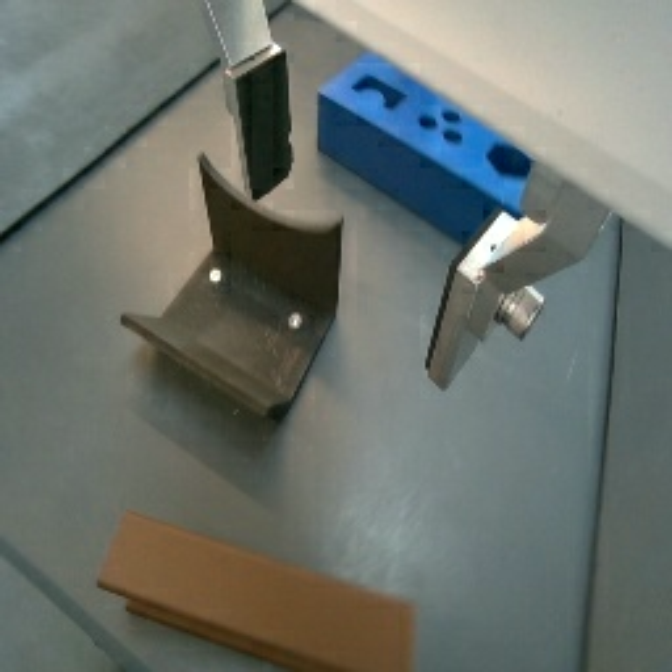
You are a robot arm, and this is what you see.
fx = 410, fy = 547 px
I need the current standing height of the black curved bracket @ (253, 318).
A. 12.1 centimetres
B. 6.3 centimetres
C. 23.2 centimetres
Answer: B. 6.3 centimetres
